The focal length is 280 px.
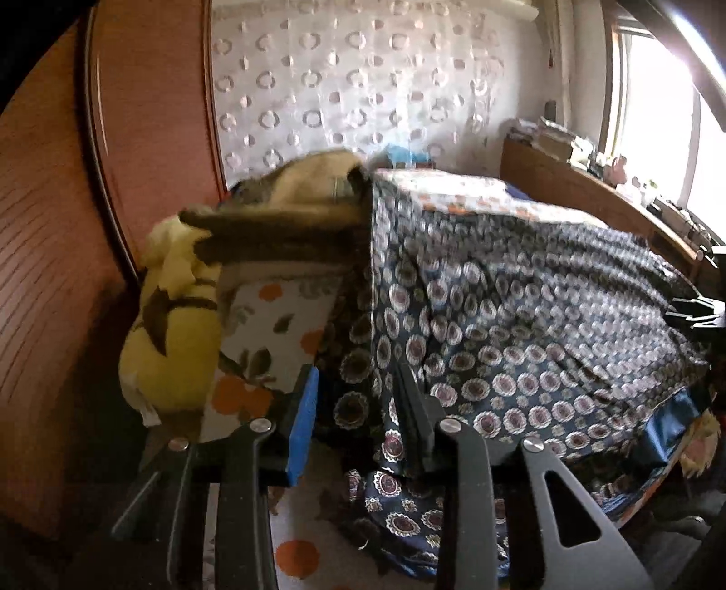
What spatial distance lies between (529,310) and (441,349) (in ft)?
0.314

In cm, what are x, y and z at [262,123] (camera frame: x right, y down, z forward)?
(-63.6, -125.7, 155.4)

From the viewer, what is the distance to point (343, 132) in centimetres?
166.8

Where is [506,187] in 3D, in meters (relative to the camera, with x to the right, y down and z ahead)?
(0.829, -0.658, 1.287)

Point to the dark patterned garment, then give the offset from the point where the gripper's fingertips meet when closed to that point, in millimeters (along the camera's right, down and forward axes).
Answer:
(522, 327), offset (121, -20, 48)

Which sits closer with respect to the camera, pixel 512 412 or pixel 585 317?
pixel 512 412

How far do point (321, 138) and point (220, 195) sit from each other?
1.011m

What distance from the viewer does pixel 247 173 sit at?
176.8cm

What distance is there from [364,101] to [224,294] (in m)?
1.898

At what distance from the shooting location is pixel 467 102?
1522mm

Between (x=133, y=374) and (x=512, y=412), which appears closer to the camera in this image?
(x=512, y=412)

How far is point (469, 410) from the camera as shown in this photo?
0.133 m

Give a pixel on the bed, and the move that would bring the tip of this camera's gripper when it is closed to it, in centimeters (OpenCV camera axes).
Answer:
(272, 345), offset (-5.2, -1.0, 4.2)

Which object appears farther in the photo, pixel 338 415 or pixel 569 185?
pixel 569 185

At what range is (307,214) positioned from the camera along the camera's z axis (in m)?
0.203

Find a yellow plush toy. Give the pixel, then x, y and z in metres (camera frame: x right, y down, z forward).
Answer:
[168, 327], at (-0.224, 0.025, 0.283)

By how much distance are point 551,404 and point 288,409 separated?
15.0cm

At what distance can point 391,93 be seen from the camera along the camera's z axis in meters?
1.499

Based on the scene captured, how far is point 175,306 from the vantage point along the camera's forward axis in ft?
1.001

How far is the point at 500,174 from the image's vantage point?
73.90 inches
